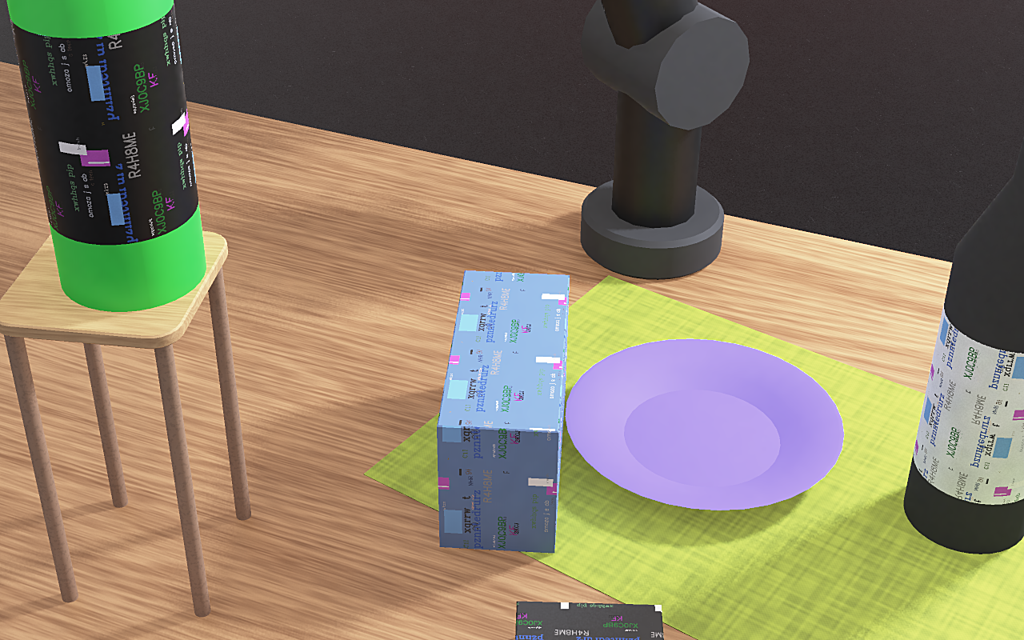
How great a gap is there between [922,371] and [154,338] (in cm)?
57.1

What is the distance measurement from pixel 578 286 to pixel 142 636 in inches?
17.85

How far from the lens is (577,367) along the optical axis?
106.9cm

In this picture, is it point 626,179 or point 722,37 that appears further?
point 626,179

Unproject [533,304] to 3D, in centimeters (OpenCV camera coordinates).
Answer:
(1.4, -1.0, 96.5)

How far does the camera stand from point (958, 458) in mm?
881

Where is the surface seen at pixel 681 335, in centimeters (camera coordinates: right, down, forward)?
(12.5, 1.2, 110.4)

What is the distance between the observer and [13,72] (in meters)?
1.469

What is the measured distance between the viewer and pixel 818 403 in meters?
1.009

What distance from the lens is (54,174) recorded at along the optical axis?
72.8cm

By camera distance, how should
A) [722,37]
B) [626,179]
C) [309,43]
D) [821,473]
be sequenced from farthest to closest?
1. [309,43]
2. [626,179]
3. [722,37]
4. [821,473]

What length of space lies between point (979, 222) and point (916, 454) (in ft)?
0.532

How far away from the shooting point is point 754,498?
3.048 ft

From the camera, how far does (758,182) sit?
2904mm

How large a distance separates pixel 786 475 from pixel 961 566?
0.119 m

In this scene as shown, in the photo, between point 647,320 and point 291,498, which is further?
point 647,320

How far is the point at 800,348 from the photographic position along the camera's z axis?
109.2 cm
